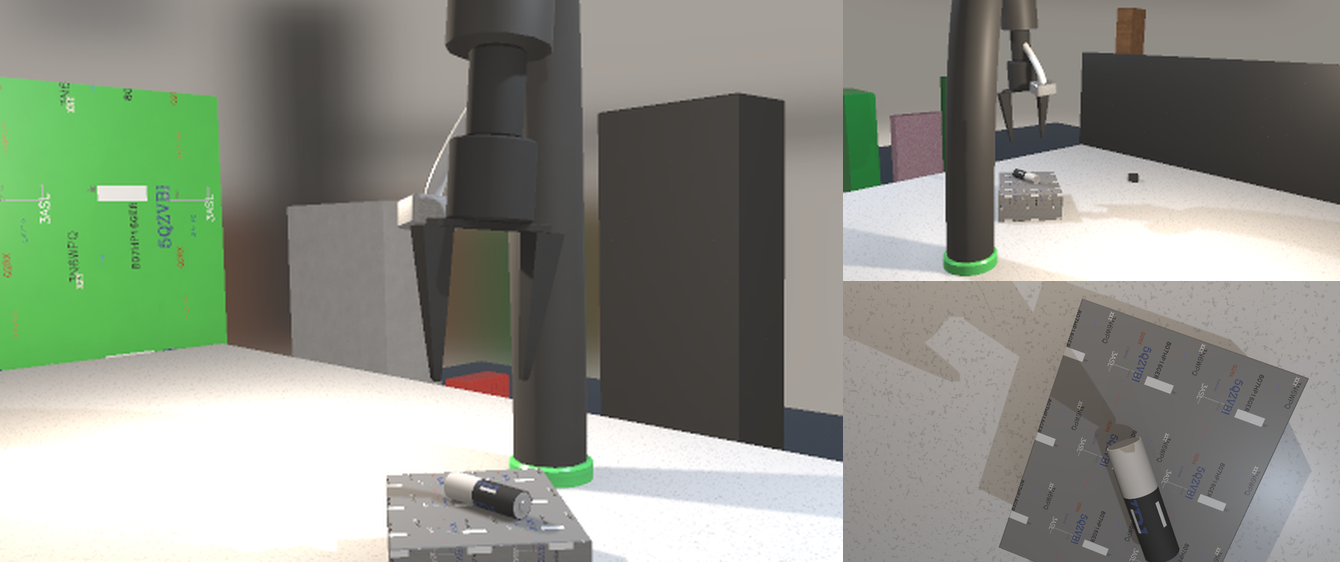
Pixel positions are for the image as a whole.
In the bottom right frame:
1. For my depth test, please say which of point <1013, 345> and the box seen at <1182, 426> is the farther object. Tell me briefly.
Point <1013, 345> is further away.
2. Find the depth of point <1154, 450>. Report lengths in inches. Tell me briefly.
8.2 in or so.
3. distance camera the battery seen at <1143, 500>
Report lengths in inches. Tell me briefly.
About 7.6 in.
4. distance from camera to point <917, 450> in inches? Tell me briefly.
Around 11.5 in.
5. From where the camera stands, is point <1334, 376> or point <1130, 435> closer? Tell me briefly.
Point <1130, 435> is nearer the lens.
